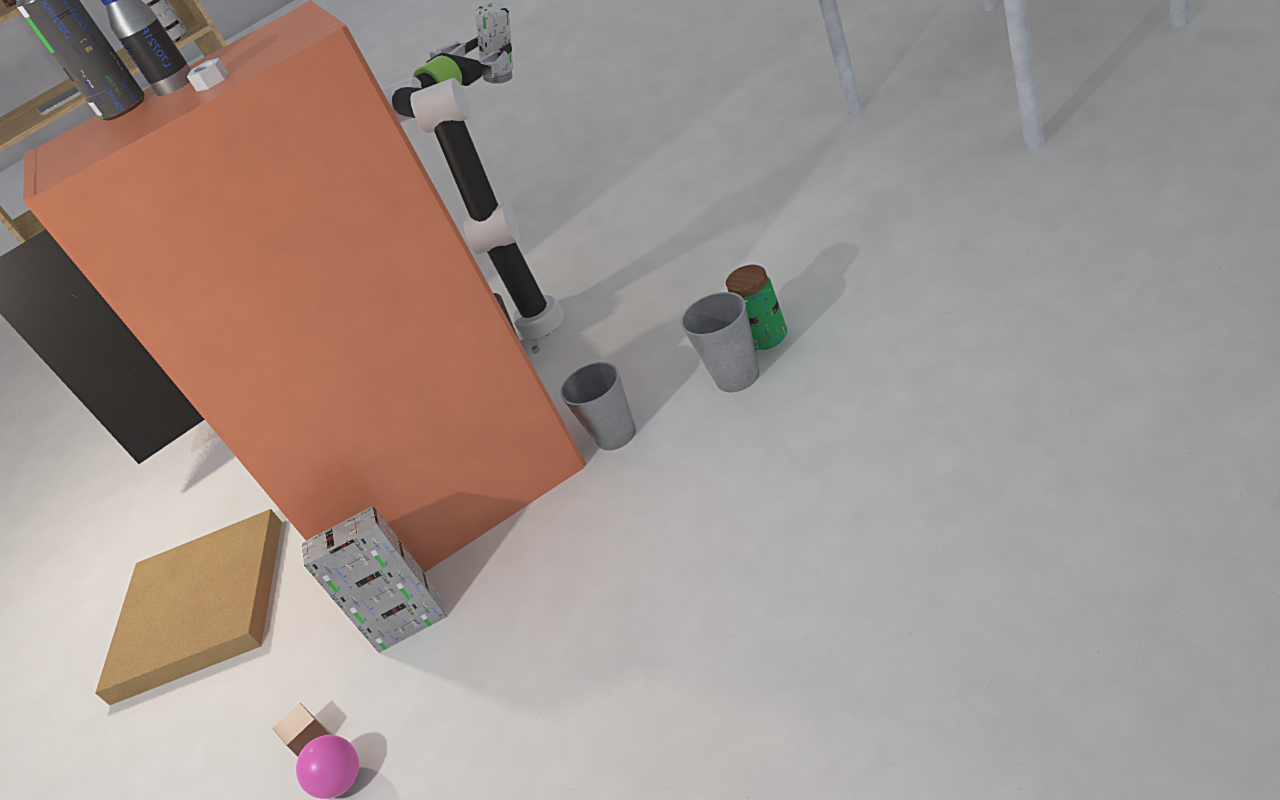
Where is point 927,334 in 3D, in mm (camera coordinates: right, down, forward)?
(378, -86, 1393)

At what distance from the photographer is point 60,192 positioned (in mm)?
1007

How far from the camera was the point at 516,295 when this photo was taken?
1.685m

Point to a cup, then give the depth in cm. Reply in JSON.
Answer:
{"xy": [724, 345], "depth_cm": 138.1}

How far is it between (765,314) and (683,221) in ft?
1.459

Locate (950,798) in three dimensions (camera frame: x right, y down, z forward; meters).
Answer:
(0.272, 0.350, 0.929)

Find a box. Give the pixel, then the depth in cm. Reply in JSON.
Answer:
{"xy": [192, 607], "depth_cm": 146.6}

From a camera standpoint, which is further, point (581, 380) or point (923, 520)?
point (581, 380)

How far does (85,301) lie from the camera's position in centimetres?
155.0

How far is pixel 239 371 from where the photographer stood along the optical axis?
45.79 inches

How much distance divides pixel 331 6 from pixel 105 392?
2.742 m

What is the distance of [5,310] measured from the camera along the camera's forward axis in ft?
4.909

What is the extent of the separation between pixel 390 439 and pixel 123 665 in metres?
0.519

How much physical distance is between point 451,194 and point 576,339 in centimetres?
74.8

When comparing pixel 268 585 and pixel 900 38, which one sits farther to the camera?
pixel 900 38

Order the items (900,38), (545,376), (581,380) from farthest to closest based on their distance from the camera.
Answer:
1. (900,38)
2. (545,376)
3. (581,380)

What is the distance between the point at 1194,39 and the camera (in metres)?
1.690

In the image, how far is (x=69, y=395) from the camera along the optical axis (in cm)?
220.2

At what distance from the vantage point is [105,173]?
1.017 m
